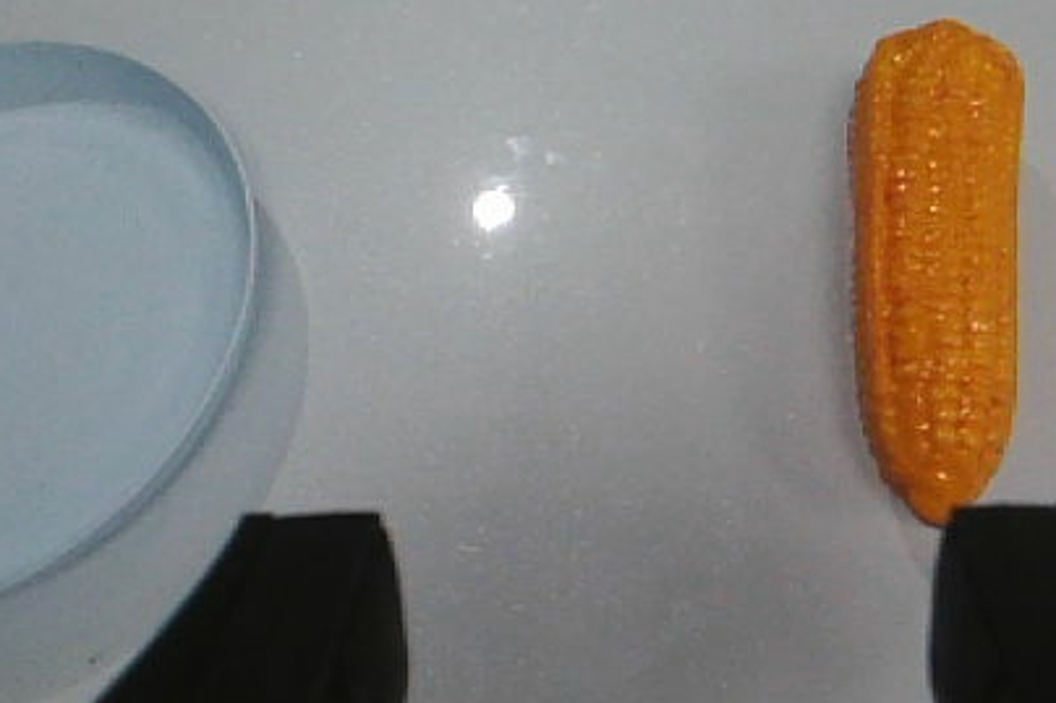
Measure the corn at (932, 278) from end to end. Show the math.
True size ≈ 13.2 cm
Edge pixels: (926, 518), (939, 22)
Apparent size = √((939 − 926)² + (518 − 22)²) = 496 px
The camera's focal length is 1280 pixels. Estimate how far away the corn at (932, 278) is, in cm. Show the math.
Depth = focal length × true size ÷ apparent size = 1280 × 13.2 ÷ 496 = 34.1 cm
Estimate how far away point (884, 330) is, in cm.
31.8
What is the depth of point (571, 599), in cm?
32.9
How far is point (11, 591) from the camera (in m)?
0.347
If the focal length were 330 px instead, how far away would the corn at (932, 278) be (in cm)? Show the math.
Depth = focal length × true size ÷ apparent size = 330 × 13.2 ÷ 496 = 8.8 cm
